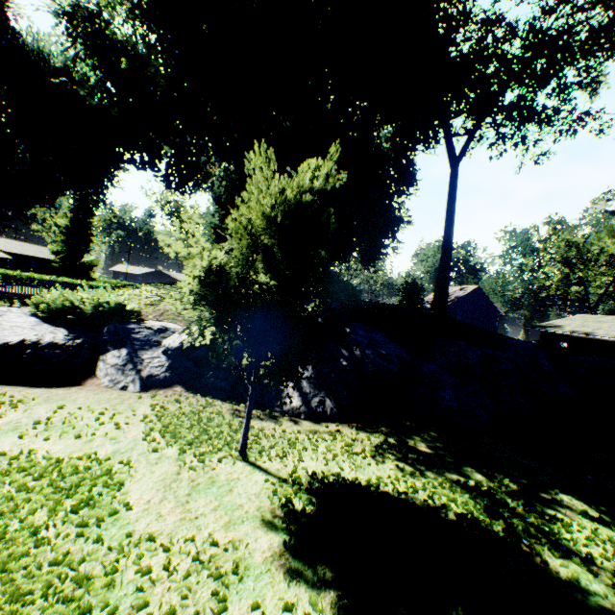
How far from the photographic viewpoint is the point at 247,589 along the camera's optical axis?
9.59 feet

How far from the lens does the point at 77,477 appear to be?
13.4ft

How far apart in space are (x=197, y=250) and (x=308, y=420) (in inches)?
188

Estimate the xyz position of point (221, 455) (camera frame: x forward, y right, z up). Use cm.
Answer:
(522, -146, -250)

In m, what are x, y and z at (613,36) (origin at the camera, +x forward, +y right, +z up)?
(11.85, 11.80, 10.43)

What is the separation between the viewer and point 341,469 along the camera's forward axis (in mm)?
5301

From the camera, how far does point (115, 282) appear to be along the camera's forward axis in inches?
2704

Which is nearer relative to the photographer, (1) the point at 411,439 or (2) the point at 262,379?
(2) the point at 262,379

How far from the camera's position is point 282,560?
3.30 metres

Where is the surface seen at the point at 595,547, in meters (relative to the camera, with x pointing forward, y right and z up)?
(4.29, 4.01, -3.34)

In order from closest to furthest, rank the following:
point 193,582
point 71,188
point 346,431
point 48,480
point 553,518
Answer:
point 193,582 < point 48,480 < point 553,518 < point 346,431 < point 71,188

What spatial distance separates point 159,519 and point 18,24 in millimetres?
42081

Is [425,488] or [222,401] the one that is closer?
[425,488]

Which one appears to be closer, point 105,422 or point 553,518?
point 553,518

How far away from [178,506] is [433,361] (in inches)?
336

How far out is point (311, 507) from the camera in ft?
13.9

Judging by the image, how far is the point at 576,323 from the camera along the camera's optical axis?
30266 millimetres

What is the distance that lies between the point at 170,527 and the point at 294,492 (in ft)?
5.49

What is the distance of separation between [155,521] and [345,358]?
6311 millimetres

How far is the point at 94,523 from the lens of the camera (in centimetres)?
342

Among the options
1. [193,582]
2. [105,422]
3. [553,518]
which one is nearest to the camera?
[193,582]

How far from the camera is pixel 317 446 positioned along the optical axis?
6.00 m

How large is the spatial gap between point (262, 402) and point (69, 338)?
17.6 ft
